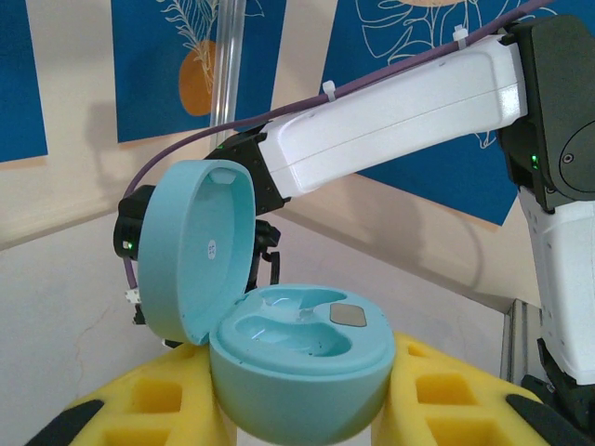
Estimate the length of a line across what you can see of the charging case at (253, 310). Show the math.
Actual size ≈ 6.4 cm
Edge pixels: (150, 202), (365, 426)
Size in pixels = √((365 - 150)² + (426 - 202)²) = 310 px
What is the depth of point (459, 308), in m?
0.63
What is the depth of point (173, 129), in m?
0.79
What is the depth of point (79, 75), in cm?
57.6
